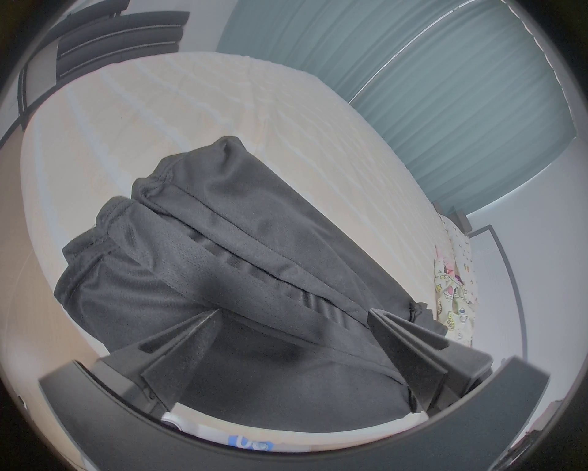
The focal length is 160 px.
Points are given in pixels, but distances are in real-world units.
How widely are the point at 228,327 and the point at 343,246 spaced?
16.1 centimetres

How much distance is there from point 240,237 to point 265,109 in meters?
0.267

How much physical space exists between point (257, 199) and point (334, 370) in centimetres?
18.7

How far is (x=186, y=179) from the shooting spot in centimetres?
12.0

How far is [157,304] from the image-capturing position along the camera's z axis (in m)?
0.080

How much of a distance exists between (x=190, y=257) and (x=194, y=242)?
0.011m

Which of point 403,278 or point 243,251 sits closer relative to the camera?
point 243,251

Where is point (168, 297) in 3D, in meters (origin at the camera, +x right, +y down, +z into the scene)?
(-0.083, 0.041, 0.085)

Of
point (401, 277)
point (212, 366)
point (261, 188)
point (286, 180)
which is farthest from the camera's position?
point (401, 277)

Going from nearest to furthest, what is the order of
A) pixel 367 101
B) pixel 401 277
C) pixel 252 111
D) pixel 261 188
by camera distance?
pixel 261 188
pixel 252 111
pixel 401 277
pixel 367 101

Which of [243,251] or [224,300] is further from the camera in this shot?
[243,251]

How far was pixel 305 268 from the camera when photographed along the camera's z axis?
0.154 meters

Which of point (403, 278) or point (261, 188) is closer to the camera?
point (261, 188)

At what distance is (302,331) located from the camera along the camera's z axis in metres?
0.122

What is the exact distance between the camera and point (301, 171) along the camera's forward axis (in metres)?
0.229

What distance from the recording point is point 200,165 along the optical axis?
0.426ft

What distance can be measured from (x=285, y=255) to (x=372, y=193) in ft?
0.983

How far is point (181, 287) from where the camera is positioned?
91mm

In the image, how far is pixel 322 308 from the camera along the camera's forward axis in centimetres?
14.8

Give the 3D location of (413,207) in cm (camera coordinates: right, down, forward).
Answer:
(51.5, -11.9, 57.0)

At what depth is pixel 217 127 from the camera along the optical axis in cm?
17.6

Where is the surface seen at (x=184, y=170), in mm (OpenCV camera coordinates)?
(-98, -59, 121)

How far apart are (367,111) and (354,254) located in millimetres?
1511
